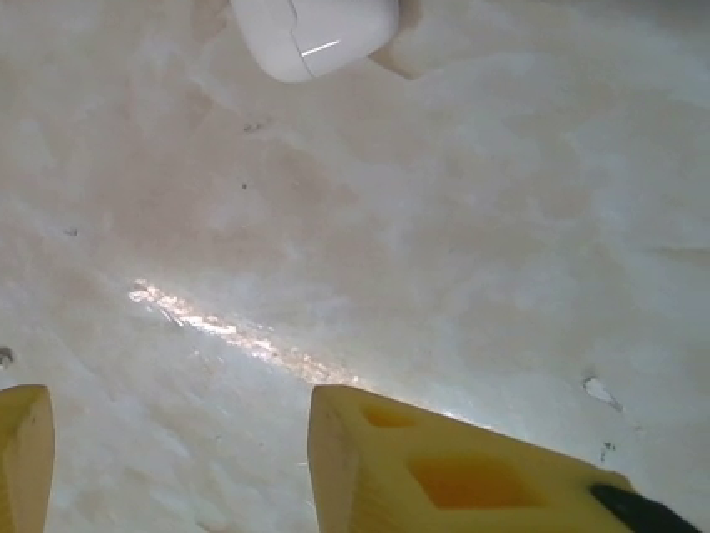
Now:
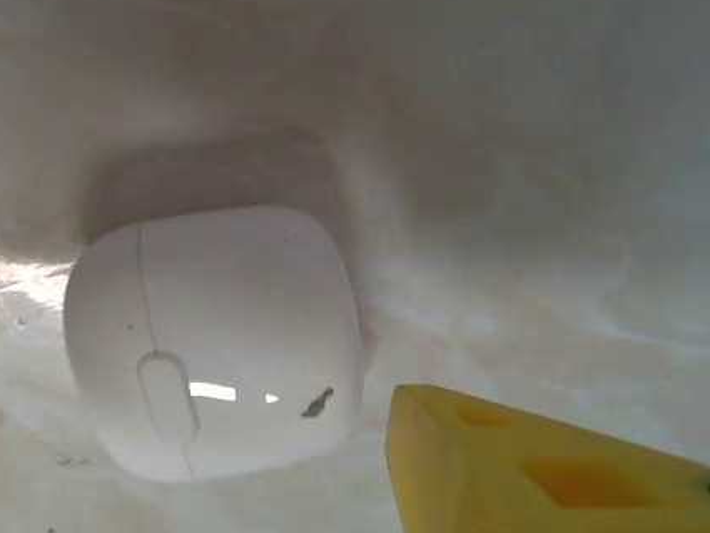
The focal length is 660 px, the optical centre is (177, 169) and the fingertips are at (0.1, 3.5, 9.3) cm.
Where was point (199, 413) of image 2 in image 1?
[295, 6]
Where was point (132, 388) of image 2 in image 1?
[260, 0]
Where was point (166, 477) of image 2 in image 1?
[291, 74]
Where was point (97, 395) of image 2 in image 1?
[246, 17]
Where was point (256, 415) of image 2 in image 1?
[326, 0]
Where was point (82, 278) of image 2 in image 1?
out of view
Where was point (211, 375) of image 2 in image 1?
out of view
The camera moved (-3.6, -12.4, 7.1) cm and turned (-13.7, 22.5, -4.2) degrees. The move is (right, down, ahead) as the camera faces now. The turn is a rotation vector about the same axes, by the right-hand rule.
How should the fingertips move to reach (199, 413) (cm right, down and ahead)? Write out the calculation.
Same point in image 1: (295, 6)
Lens distortion: small
With the camera's turn undone = (295, 6) rotated by (13.7, -22.5, 4.2) degrees = (49, -178)
Shift in y = -178 − 413 = -591 px
Pixels from centre = -178 − 169 = -347 px
Depth = (focal length × move down − pixels from centre × move ahead) ÷ shift = (660 × (-12.4) − (-347) × 7.1) ÷ (-591) = (-8184 − (-2463.7)) ÷ (-591) = -5720.3 ÷ (-591) = 9.7 cm
Right of the camera = (x − centre x) × depth ÷ focal length = (199 − 177) × 9.7 ÷ 660 = 0.3 cm
Down from the camera = (y − centre y) × depth ÷ focal length = (413 − 169) × 9.7 ÷ 660 = 3.6 cm
From the fingertips = (right, down, depth) − fingertips = (0.3, 3.6, 9.7) − (0.1, 3.5, 9.3) = (0.2, 0.1, 0.4) cm
Between the fingers? yes
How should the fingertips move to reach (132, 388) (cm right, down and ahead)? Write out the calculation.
Same point in image 1: (260, 0)
Lens distortion: small
With the camera's turn undone = (260, 0) rotated by (13.7, -22.5, 4.2) degrees = (11, -194)
Shift in y = -194 − 388 = -582 px
Pixels from centre = -194 − 169 = -363 px
Depth = (focal length × move down − pixels from centre × move ahead) ÷ shift = (660 × (-12.4) − (-363) × 7.1) ÷ (-582) = (-8184 − (-2577.3)) ÷ (-582) = -5606.7 ÷ (-582) = 9.6 cm
Right of the camera = (x − centre x) × depth ÷ focal length = (132 − 177) × 9.6 ÷ 660 = -0.7 cm
Down from the camera = (y − centre y) × depth ÷ focal length = (388 − 169) × 9.6 ÷ 660 = 3.2 cm
From the fingertips = (right, down, depth) − fingertips = (-0.7, 3.2, 9.6) − (0.1, 3.5, 9.3) = (-0.8, -0.3, 0.3) cm
Between the fingers? yes
